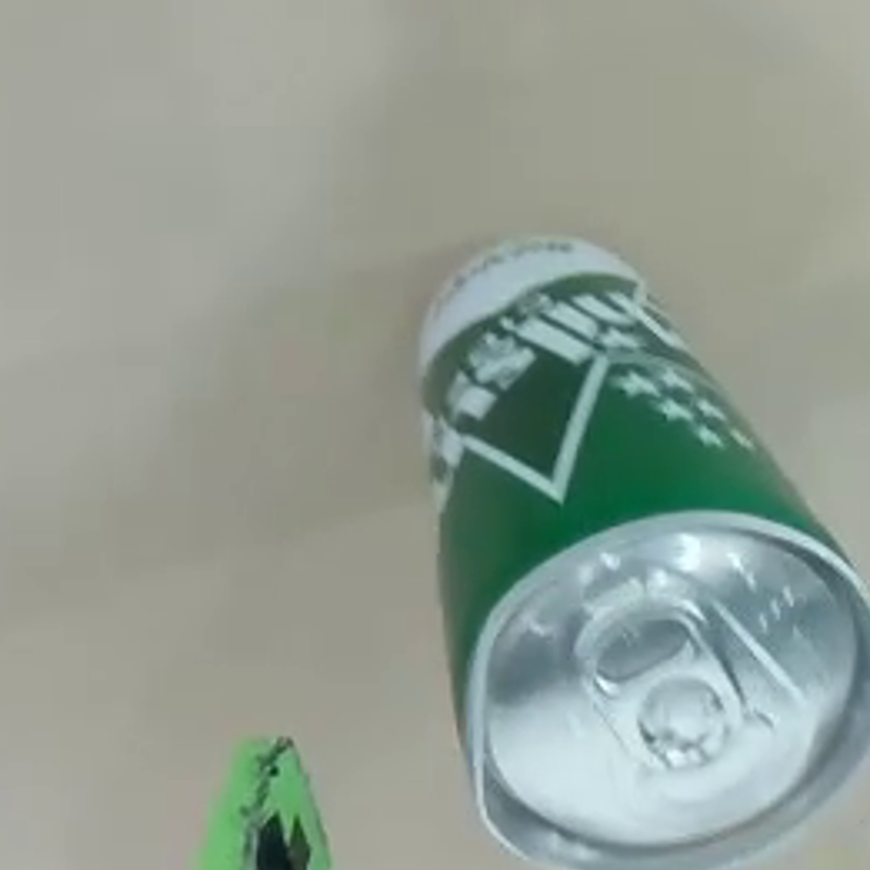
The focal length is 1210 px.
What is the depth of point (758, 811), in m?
0.145
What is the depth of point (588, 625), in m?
0.134
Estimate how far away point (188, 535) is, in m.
0.264
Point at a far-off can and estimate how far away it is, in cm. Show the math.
Location: (665, 635)
Edge pixels: (442, 579), (822, 529)
Apparent span = √((822 − 442)² + (579 − 529)²) = 383 px
Actual span ≈ 4.7 cm
Depth = focal length × actual span ÷ apparent span = 1210 × 4.7 ÷ 383 = 14.8 cm
